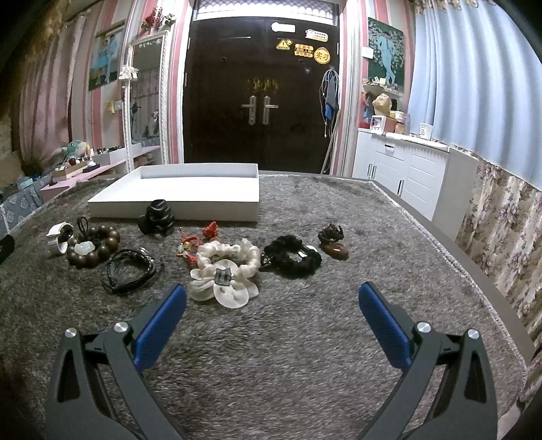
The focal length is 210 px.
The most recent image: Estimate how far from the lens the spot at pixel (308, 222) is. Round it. approximately 33 cm
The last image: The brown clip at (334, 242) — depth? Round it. approximately 27 cm
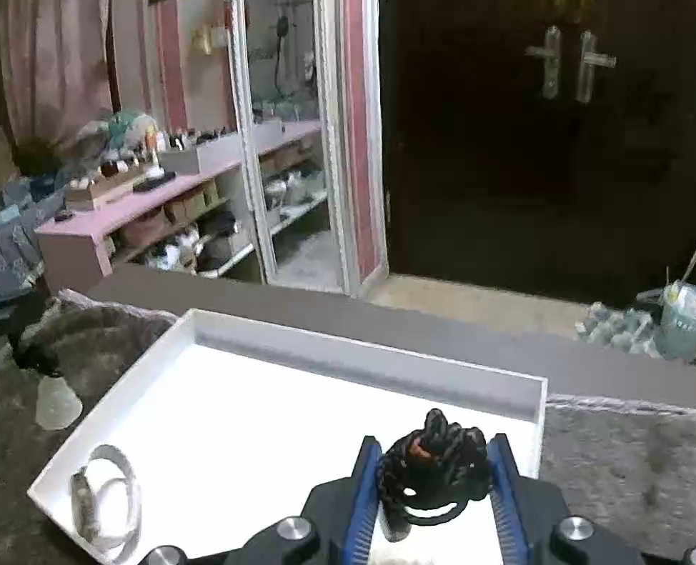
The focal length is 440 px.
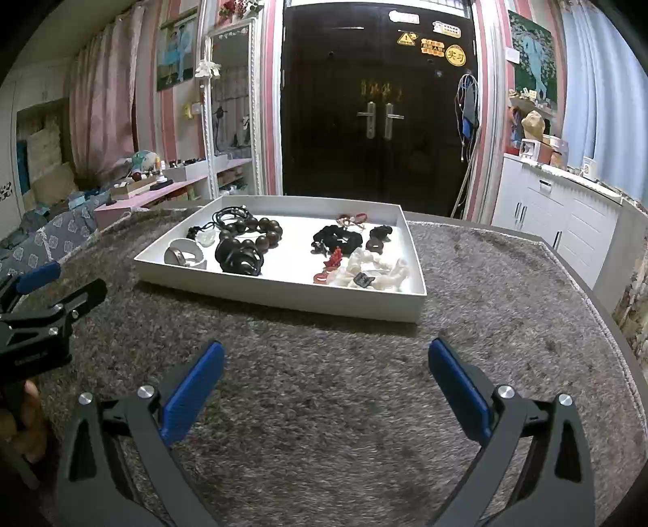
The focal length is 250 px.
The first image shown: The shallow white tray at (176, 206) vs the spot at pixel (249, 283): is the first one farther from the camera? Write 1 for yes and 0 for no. 1
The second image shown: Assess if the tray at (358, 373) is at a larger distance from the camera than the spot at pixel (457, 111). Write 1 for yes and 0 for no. 0
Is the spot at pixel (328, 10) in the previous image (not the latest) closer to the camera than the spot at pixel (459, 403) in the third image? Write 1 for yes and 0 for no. 0
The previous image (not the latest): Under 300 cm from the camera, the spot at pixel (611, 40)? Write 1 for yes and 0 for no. 1
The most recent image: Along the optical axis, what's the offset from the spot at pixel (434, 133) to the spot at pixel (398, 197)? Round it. approximately 31 cm
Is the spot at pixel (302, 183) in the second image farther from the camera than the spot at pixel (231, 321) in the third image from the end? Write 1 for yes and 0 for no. 1
